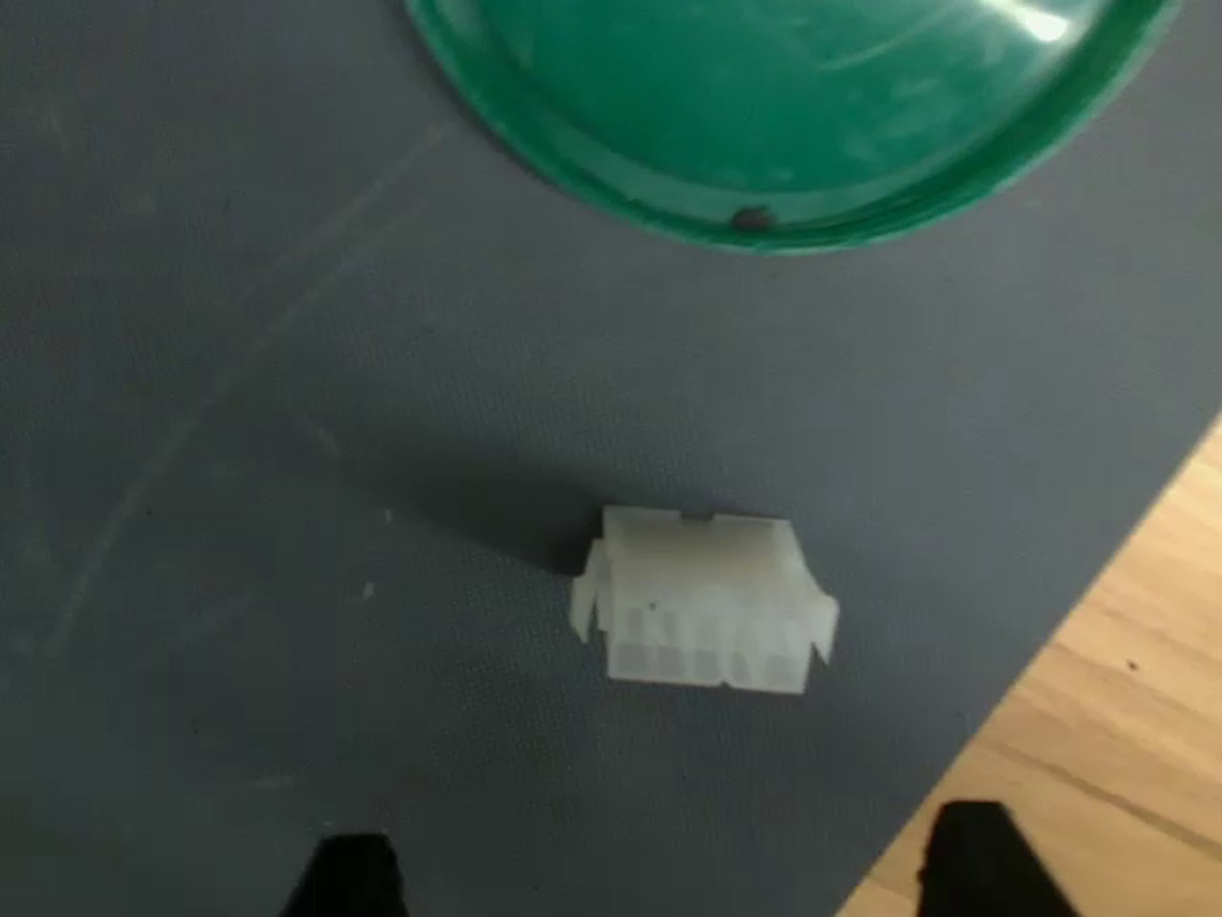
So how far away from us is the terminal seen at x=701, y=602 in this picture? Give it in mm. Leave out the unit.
127
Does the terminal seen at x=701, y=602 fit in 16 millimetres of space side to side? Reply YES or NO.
NO.
